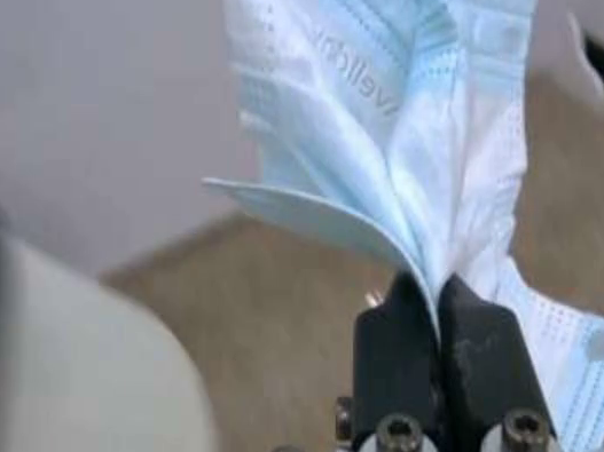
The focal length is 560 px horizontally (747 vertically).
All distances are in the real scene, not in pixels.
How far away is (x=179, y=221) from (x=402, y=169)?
655 mm

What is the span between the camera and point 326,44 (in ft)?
0.448

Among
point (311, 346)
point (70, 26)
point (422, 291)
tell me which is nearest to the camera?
point (422, 291)

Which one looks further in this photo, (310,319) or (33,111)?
(310,319)

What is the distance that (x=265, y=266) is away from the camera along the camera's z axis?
2.622 ft

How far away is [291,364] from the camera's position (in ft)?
2.280

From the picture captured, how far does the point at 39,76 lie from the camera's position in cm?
59.1

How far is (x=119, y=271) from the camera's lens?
2.435 ft

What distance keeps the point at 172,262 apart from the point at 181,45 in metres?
0.227

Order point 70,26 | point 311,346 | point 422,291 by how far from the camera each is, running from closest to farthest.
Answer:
point 422,291 → point 70,26 → point 311,346

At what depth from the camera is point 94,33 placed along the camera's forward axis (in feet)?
1.981

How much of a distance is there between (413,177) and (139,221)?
0.637 m

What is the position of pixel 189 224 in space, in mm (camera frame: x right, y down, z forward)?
(-145, 1, 774)

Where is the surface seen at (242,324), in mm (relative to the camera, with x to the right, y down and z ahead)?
(-74, 96, 732)

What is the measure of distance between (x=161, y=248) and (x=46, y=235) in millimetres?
143

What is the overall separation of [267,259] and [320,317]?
0.361 feet

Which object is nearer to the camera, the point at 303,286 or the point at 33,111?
the point at 33,111

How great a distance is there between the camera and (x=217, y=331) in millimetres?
726

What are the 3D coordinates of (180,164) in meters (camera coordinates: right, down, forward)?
(-0.146, -0.055, 0.726)

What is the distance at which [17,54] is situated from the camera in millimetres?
573

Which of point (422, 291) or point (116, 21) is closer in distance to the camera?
point (422, 291)

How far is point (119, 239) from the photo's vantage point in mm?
721

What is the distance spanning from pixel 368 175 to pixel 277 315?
0.624 meters
